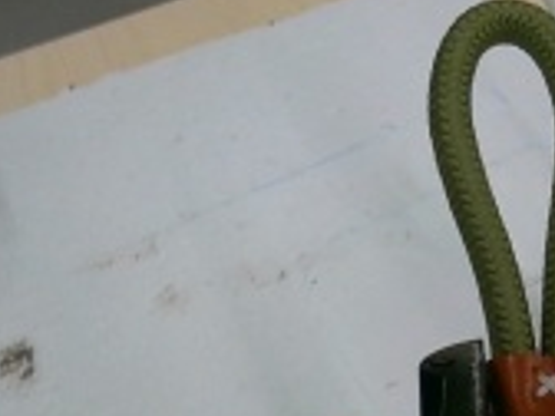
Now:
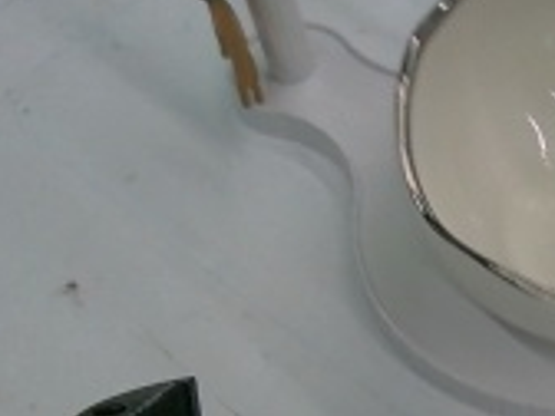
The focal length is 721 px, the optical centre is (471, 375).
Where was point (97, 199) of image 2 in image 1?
[357, 398]
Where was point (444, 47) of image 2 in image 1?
out of view
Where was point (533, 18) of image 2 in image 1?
out of view
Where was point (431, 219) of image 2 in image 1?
out of view
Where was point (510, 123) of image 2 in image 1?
out of view
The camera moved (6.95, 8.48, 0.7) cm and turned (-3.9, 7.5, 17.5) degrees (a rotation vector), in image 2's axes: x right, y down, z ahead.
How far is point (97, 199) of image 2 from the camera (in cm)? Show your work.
Match in image 1: (357, 398)
Lens distortion: small
Without the rotation = (357, 398) rotated by (3.9, -7.5, -17.5) degrees = (265, 398)
Shift in y = 398 - 199 = 199 px
Pixels from centre = 398 - 375 = 23 px
Depth = (focal length * move down - pixels from centre * move ahead) / shift = (721 * 8.48 - 23 * 0.7) / 199 = (6114.08 - 16.1) / 199 = 6097.98 / 199 = 30.6 cm
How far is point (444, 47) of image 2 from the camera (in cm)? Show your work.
Match in image 1: out of view, so can't triangulate
Depth by eye ≈ 22.5 cm
